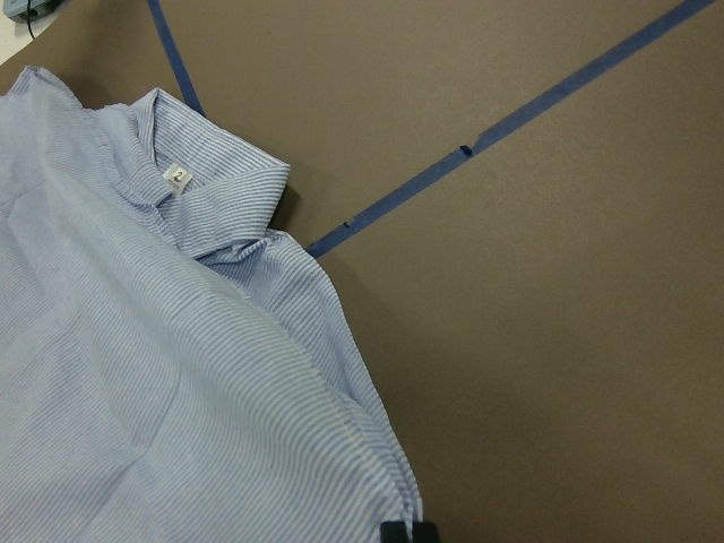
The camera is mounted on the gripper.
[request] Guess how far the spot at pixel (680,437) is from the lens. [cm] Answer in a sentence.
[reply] The distance from the camera to the spot at pixel (680,437) is 19.3 cm.
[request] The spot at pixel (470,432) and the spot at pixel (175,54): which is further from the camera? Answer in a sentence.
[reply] Looking at the spot at pixel (470,432) and the spot at pixel (175,54), the one further back is the spot at pixel (175,54).
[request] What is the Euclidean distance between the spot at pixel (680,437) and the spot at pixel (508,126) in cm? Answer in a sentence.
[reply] In the real scene, the spot at pixel (680,437) and the spot at pixel (508,126) are separated by 16.5 cm, point to point.
